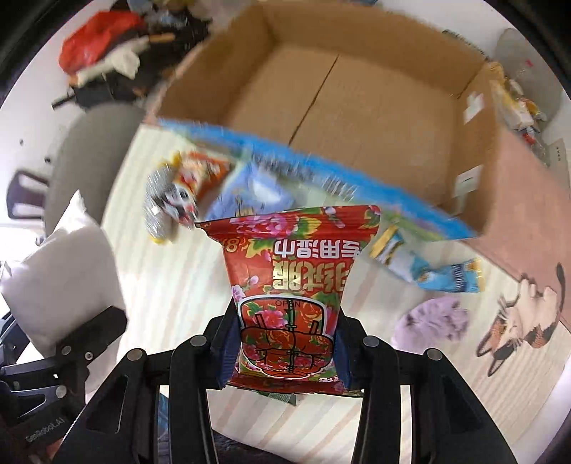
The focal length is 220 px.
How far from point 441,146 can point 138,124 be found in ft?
1.847

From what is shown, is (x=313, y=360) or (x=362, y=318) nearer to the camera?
(x=313, y=360)

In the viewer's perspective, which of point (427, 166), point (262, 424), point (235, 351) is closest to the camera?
point (235, 351)

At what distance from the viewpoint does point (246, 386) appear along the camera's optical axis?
99mm

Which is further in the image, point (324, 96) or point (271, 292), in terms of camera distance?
point (324, 96)

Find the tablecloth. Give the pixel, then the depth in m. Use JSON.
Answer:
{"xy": [171, 292], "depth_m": 0.310}

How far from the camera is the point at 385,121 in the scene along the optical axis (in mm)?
239

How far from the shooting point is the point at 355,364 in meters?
0.066

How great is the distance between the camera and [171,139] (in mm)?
321

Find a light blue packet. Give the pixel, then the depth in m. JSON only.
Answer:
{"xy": [249, 192], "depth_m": 0.251}

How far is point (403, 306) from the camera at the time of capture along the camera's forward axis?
0.237m

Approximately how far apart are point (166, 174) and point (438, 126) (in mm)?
402

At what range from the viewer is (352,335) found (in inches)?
3.27

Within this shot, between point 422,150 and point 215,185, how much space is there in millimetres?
277

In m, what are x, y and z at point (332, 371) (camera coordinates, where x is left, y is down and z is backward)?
(-0.024, 0.064, -0.094)

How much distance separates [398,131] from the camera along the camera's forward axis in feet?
0.773

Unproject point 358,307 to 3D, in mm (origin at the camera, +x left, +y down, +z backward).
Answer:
(-91, 79, -250)

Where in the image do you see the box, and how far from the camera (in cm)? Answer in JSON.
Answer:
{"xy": [357, 89], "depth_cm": 24.8}

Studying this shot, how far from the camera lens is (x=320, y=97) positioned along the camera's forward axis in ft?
0.850

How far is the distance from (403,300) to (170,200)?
0.335m
